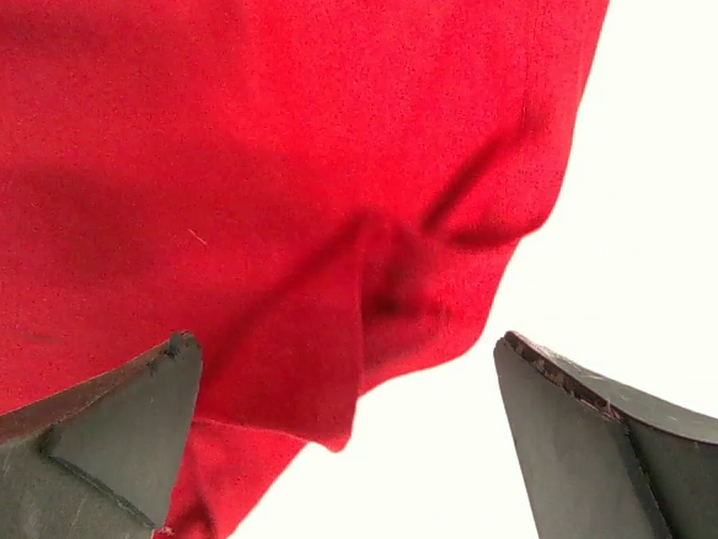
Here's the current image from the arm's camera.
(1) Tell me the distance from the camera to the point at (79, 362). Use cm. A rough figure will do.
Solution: About 18 centimeters.
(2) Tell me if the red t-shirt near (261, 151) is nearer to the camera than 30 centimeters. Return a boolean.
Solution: True
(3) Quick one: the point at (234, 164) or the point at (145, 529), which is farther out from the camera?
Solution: The point at (234, 164).
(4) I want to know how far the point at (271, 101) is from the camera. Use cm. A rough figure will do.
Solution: About 17 centimeters.
